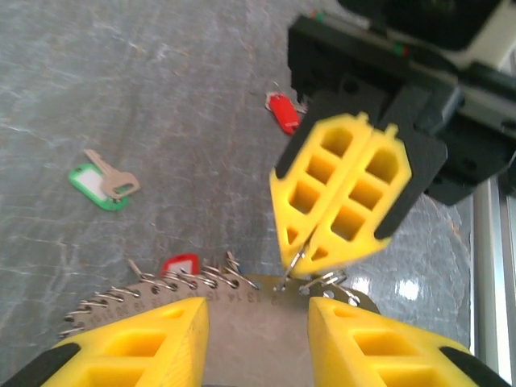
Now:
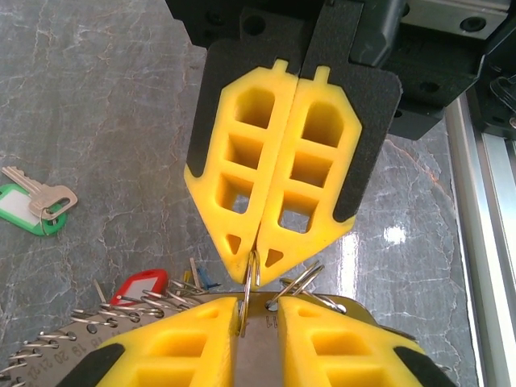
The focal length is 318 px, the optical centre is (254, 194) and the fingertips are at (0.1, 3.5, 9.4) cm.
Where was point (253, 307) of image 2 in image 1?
[288, 290]
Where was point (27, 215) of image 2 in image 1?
[98, 191]
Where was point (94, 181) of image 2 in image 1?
[155, 173]
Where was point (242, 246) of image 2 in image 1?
[297, 239]
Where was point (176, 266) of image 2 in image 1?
[212, 258]
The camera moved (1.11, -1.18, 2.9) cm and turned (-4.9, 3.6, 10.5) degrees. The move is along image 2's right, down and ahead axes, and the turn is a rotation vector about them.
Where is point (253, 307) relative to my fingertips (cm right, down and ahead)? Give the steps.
Match in image 1: (288, 290)
Lens distortion: small
Without the rotation = (288, 290) rotated by (4.9, -3.6, -10.5) degrees = (281, 255)
Disparity in y = 255 - 307 = -52 px
Pixels from centre = 255 - 194 = 61 px
Depth = (focal length * move down - pixels from centre * move ahead) / disparity = (318 * (-1.18) - 61 * 2.9) / (-52) = (-375.24 - 176.9) / (-52) = -552.14 / (-52) = 10.6 cm
Right of the camera = (x - centre x) * depth / focal length = (253 - 254) * 10.6 / 318 = 0.0 cm
Down from the camera = (y - centre y) * depth / focal length = (307 - 194) * 10.6 / 318 = 3.8 cm
From the fingertips = (right, down, depth) - fingertips = (0.0, 3.8, 10.6) - (0.1, 3.5, 9.4) = (-0.1, 0.3, 1.2) cm
Between the fingers? maybe
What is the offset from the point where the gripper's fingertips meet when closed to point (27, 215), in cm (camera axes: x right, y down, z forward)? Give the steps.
Match in image 1: (98, 191)
Lens distortion: small
Without the rotation = (98, 191) rotated by (4.9, -3.6, -10.5) degrees = (72, 195)
Disparity in x = 72 - 27 = 45 px
Pixels from centre = 72 - 254 = -182 px
Depth = (focal length * move right - pixels from centre * move ahead) / disparity = (318 * 1.11 - (-182) * 2.9) / 45 = (352.98 - (-527.8)) / 45 = 880.78 / 45 = 19.6 cm
Right of the camera = (x - centre x) * depth / focal length = (27 - 254) * 19.6 / 318 = -14.0 cm
Down from the camera = (y - centre y) * depth / focal length = (215 - 194) * 19.6 / 318 = 1.3 cm
From the fingertips = (right, down, depth) - fingertips = (-14.0, 1.3, 19.6) - (0.1, 3.5, 9.4) = (-14.1, -2.2, 10.2) cm
Between the fingers? no
